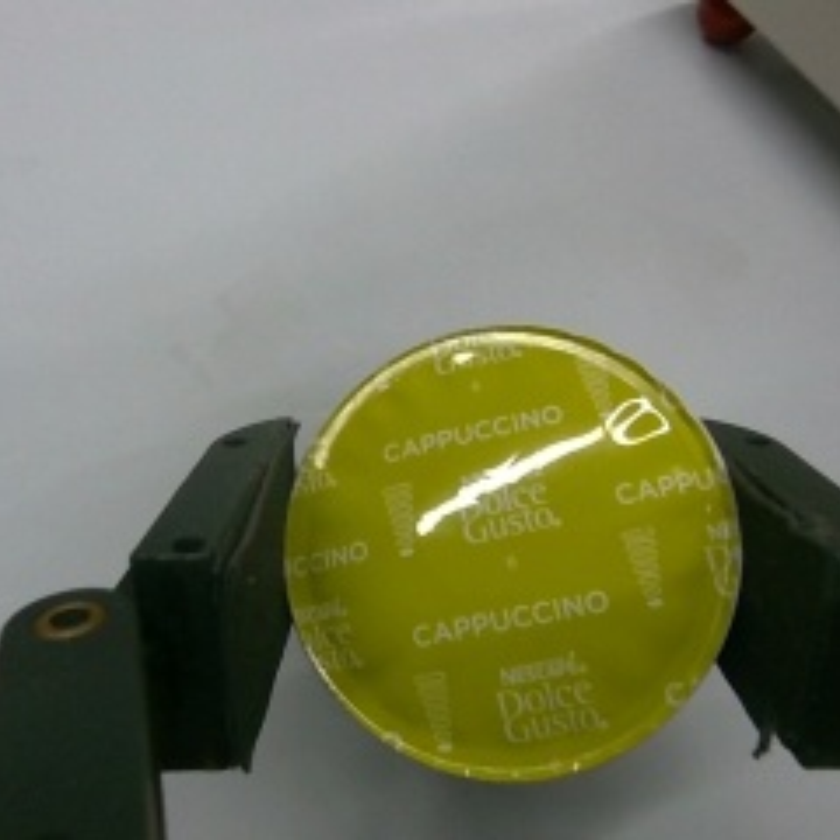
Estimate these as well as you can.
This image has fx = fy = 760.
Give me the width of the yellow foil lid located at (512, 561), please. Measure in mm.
50
